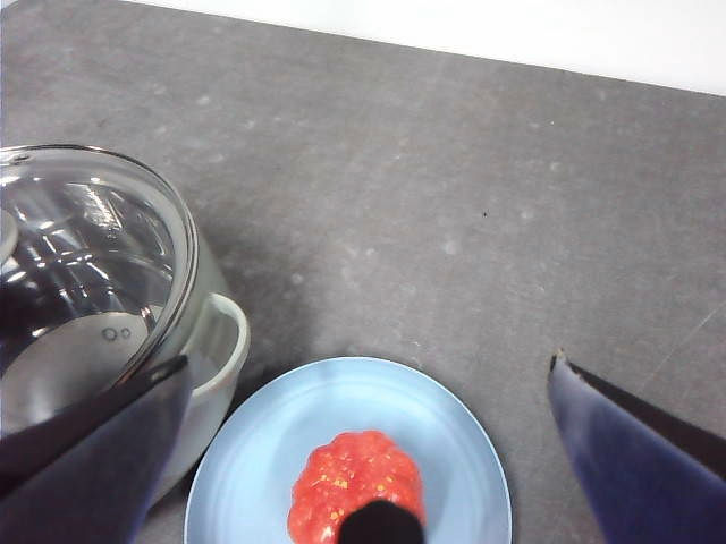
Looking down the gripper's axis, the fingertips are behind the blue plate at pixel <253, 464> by 16.5 centimetres.
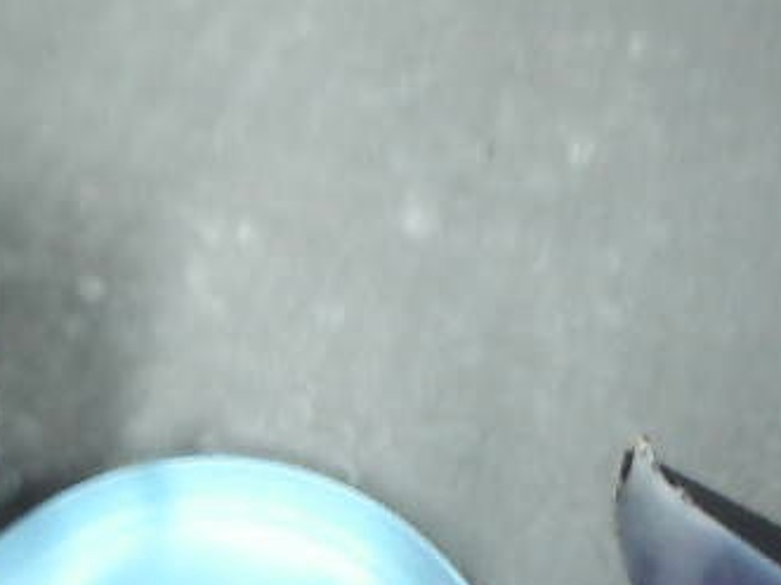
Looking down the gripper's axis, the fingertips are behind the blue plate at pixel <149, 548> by 19.4 centimetres.
